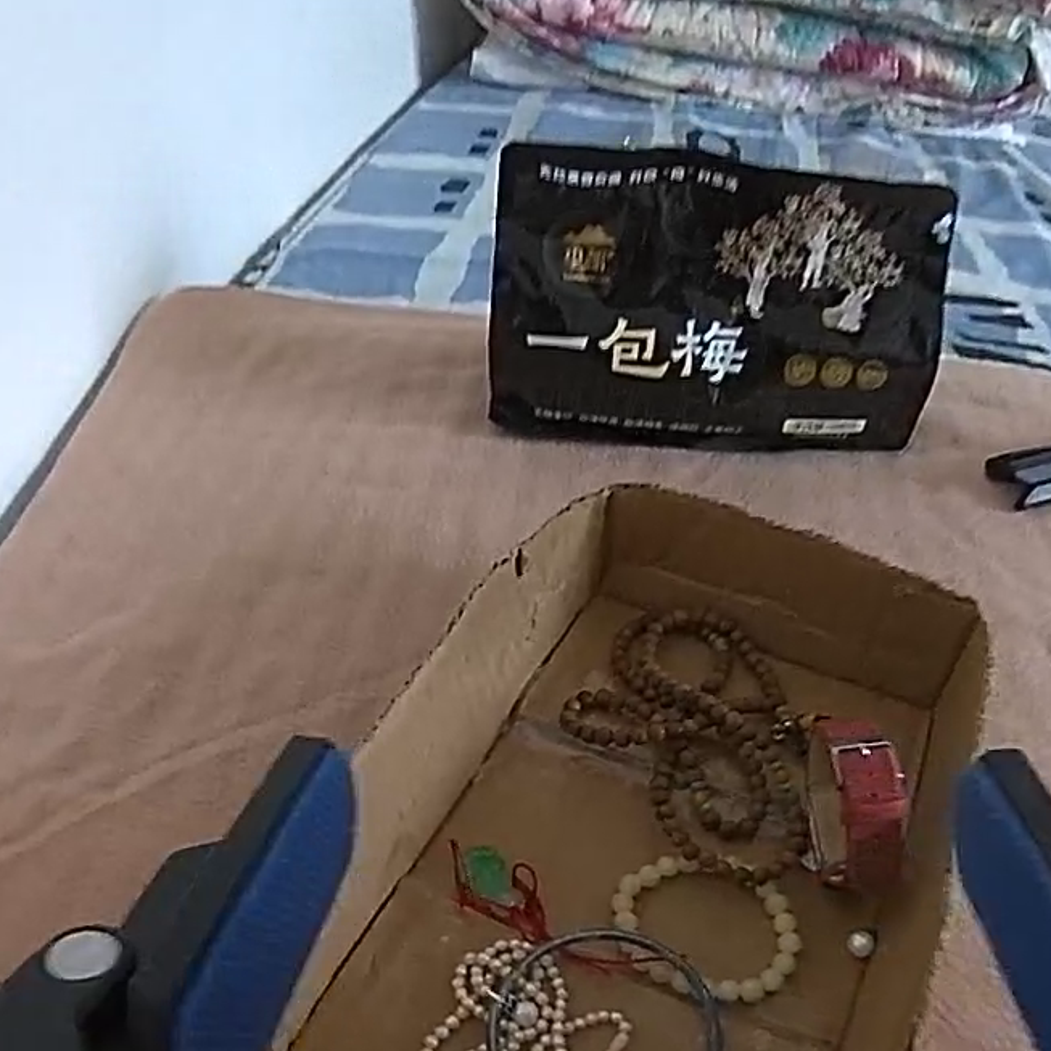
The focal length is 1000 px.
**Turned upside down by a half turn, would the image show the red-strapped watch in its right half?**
no

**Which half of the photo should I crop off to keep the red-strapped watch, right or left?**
left

